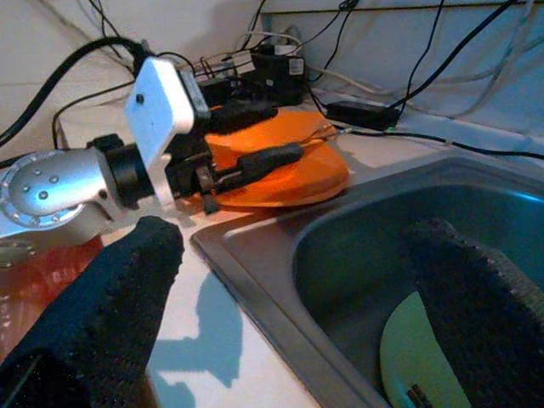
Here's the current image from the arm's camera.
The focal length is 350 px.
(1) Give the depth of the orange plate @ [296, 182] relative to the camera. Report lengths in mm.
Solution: Around 405 mm.
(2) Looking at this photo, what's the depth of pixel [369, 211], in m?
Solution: Maybe 0.388 m.
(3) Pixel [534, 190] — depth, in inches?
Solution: About 15.6 in.
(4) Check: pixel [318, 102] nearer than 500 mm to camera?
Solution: No.
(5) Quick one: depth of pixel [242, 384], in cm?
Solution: The depth is 20.4 cm.
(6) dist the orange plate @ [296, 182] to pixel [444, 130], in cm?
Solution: ~30.7 cm
